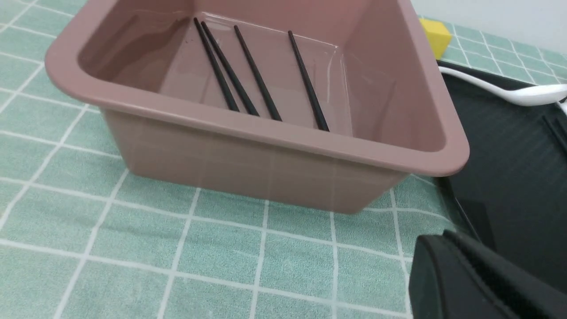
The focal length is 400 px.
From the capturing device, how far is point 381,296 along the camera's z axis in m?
0.251

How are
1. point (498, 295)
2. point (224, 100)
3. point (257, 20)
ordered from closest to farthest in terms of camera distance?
point (498, 295), point (224, 100), point (257, 20)

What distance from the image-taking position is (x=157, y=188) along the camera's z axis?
26.7 centimetres

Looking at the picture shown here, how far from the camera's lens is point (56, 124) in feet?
0.941

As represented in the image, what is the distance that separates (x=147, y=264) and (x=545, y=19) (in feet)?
2.272

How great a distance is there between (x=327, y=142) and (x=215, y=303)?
10.8cm

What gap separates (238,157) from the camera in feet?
0.763

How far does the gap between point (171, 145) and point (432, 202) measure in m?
0.211

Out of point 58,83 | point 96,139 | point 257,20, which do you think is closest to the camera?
point 58,83

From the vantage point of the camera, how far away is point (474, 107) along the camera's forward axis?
44.5 centimetres

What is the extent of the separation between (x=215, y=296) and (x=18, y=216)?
0.122 metres

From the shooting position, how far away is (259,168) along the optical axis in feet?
0.789

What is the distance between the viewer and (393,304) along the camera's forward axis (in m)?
0.249

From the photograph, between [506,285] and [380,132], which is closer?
[506,285]

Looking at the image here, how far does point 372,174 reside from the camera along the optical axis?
0.231m

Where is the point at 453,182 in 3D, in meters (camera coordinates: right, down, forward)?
(0.143, 0.016, 0.342)

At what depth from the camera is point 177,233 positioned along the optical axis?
24.7 cm

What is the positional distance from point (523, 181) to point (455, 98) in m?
0.123

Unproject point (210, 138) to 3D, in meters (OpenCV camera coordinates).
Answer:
(-0.041, -0.014, 0.217)

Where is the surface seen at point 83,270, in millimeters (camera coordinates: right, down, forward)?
(-109, 57, 218)

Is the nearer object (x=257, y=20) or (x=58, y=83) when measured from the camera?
(x=58, y=83)

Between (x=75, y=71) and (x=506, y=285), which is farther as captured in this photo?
(x=75, y=71)

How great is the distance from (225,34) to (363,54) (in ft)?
0.491
